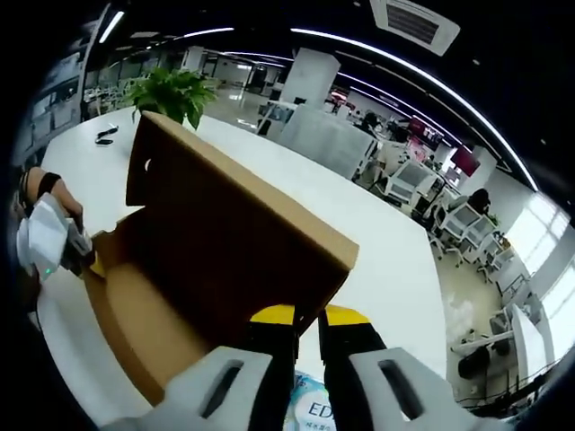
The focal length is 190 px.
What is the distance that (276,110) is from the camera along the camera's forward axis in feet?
10.855

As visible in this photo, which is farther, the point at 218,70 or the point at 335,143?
the point at 218,70

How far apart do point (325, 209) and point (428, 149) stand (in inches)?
128.96

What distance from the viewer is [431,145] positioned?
2.575 m

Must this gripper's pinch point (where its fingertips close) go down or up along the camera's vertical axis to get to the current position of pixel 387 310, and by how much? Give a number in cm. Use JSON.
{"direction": "down", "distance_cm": 15.8}

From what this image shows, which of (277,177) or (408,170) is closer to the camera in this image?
(277,177)

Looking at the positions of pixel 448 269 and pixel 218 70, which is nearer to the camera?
pixel 448 269

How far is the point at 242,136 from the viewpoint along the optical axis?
0.870m

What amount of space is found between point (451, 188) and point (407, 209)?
3.260 feet

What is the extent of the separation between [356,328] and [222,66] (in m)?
7.274

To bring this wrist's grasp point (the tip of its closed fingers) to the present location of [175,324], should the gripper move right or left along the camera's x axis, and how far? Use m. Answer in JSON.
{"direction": "left", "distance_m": 0.210}

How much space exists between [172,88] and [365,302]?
0.838m

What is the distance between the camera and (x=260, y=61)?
4.403 metres

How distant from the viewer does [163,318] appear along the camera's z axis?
216 millimetres

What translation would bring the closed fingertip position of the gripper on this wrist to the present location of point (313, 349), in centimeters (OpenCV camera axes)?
(1.1, 16.5, 13.8)

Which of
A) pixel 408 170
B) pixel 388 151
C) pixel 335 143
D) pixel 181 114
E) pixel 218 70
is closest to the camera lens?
pixel 181 114

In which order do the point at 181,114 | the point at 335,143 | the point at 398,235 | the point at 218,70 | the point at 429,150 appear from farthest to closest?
the point at 218,70 → the point at 429,150 → the point at 335,143 → the point at 398,235 → the point at 181,114

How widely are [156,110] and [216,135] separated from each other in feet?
1.300

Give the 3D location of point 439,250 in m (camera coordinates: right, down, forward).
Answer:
(2.332, 0.506, 2.508)

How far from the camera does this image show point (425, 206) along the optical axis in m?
3.106

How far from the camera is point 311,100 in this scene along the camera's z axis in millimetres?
4650

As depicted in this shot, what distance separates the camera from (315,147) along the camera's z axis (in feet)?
3.146

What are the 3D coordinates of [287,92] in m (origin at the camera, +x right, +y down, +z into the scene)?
(-0.377, -3.684, 4.595)

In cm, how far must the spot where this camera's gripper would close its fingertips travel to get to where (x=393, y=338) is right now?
34.0

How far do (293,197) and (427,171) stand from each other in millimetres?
2260

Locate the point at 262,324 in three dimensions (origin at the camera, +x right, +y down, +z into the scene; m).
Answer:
(-0.018, 0.052, 0.082)

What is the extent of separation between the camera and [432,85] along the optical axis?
2720mm
